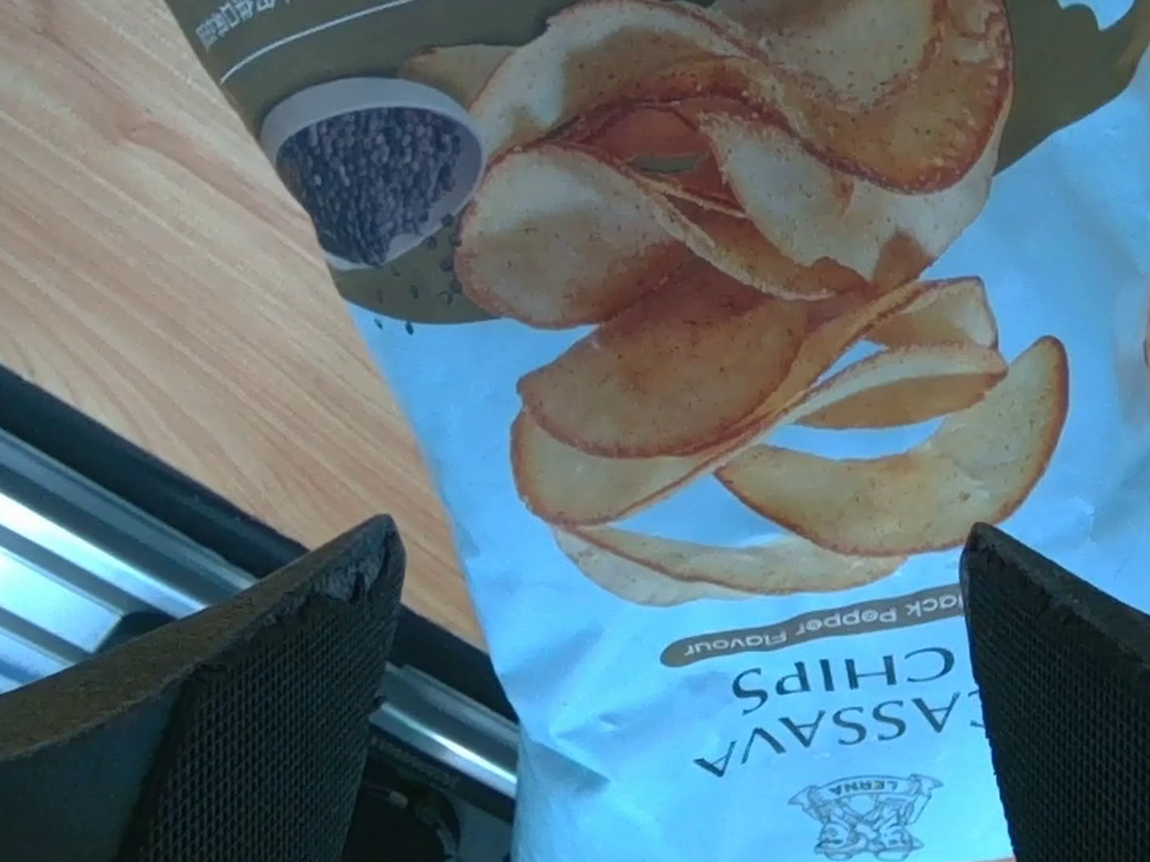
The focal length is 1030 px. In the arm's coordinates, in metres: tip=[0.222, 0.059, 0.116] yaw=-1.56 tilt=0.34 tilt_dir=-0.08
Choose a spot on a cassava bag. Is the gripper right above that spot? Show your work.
Cassava bag: pixel (688, 90)
Spot straight below the gripper: (676, 448)
Offset right in the picture ≈ 0.002 m
Offset up in the picture ≈ 0.056 m
Picture right, in the arm's axes = (cos(yaw), sin(yaw)) = (cos(-1.56), sin(-1.56)) = (0.011, -1.000)
Picture up, in the arm's axes = (-sin(yaw), cos(yaw)) = (1.000, 0.011)
Move = offset right × picture right + offset up × picture up = 0.002 × (0.011, -1.000) + 0.056 × (1.000, 0.011) = (0.056, -0.001) m
Target = tip + move = (0.222, 0.059) + (0.056, -0.001) = (0.278, 0.058) m
Distance to move = √(0.056² + (-0.001)²) = 0.056 m
Lined up (within 0.02 m)? 0.056 ≥ 0.02, so no
